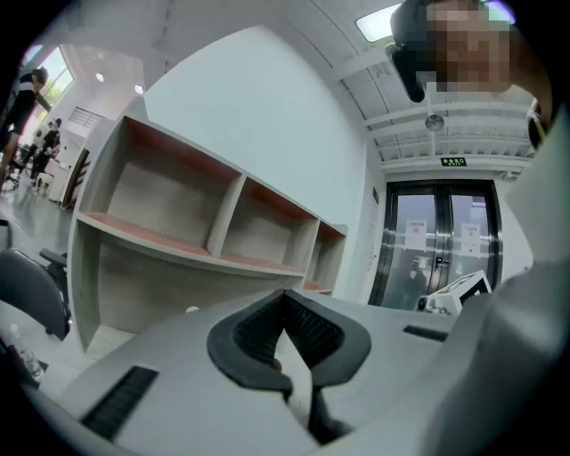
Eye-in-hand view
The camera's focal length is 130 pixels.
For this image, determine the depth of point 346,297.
about 113.5 cm
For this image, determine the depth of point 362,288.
about 145.4 cm
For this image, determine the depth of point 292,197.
about 58.2 cm
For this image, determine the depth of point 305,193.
about 63.5 cm
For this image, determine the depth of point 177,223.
about 31.9 cm
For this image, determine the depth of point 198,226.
about 35.7 cm
